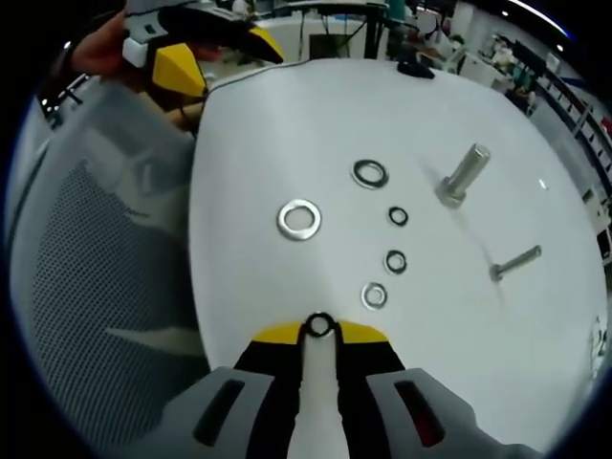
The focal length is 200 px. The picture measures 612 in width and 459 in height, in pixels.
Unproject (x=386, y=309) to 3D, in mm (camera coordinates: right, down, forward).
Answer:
(52, 53, 130)

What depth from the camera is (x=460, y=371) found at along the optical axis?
10.1 centimetres

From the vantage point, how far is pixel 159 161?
164mm

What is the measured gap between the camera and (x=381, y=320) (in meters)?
0.127

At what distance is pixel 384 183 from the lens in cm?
17.7

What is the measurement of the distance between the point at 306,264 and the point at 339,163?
104 mm

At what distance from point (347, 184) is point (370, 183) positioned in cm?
2.1

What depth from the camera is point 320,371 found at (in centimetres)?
11.3

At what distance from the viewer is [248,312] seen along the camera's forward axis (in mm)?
132

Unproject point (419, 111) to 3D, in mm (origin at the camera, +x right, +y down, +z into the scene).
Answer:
(166, -192, 243)

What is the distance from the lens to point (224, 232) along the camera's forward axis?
15.9cm

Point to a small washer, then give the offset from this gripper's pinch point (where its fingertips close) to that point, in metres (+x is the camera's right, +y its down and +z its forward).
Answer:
[320, 326], offset (0.001, 0.001, 0.002)

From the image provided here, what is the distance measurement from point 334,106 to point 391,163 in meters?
0.125

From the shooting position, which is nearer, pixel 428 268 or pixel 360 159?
pixel 428 268

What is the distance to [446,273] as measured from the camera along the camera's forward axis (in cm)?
13.9

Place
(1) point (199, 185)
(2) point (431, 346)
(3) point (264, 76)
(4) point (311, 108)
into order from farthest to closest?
(3) point (264, 76) > (4) point (311, 108) > (1) point (199, 185) > (2) point (431, 346)

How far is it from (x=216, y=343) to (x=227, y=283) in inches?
1.88

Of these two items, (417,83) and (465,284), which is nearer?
(465,284)
